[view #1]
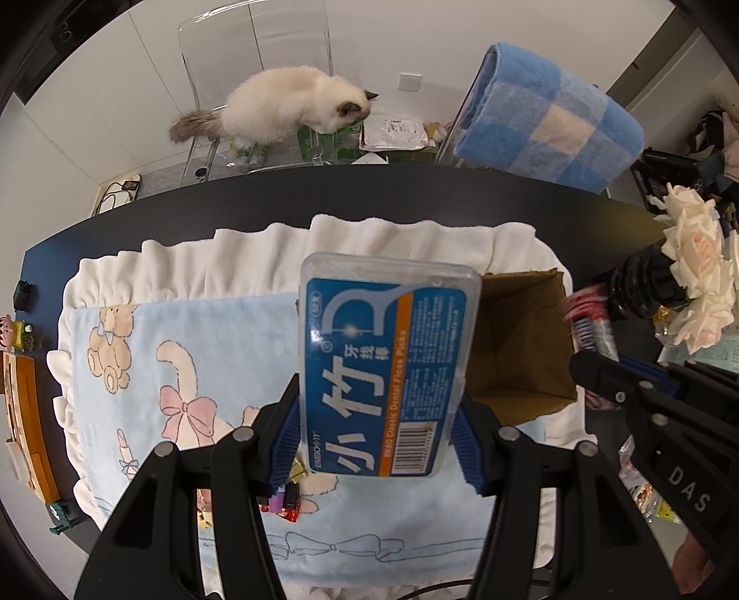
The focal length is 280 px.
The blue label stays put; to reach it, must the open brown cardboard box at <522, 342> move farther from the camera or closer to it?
Closer.

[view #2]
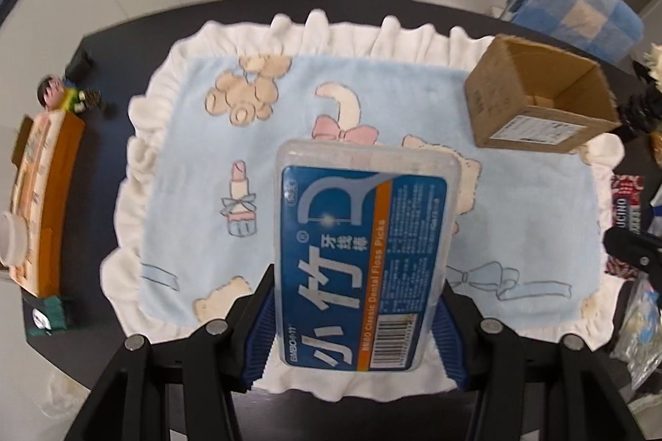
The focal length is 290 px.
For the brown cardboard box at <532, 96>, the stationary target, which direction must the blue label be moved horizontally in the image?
Right.

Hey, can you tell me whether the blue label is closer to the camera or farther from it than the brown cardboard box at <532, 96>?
Closer.

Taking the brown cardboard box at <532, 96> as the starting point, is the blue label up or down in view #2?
Down.

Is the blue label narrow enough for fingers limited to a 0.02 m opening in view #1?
No.

